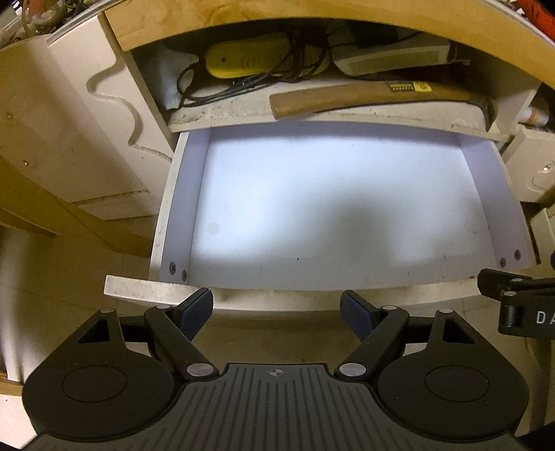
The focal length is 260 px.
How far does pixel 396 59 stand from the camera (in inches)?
8.81

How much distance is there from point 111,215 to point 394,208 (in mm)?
469

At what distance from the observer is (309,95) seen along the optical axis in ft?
0.74

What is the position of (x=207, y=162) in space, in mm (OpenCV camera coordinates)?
(-91, -95, 330)

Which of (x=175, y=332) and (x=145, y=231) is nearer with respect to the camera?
(x=175, y=332)

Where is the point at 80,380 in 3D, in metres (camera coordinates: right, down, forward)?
(-0.051, 0.038, 0.044)

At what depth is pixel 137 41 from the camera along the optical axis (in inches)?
5.57

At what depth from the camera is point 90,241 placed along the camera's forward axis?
267mm

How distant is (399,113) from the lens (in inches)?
9.26

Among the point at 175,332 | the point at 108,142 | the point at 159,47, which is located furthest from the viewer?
the point at 108,142

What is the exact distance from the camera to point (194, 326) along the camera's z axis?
0.361 ft

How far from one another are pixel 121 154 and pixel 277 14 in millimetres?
234

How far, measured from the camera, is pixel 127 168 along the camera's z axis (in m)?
0.30

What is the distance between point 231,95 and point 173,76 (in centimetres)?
7.1

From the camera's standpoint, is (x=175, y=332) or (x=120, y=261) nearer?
(x=175, y=332)

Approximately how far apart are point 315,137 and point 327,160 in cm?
4.3

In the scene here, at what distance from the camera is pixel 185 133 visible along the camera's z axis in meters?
0.27

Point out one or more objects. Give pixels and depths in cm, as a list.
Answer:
- white drawer (180,207): 25.8 cm
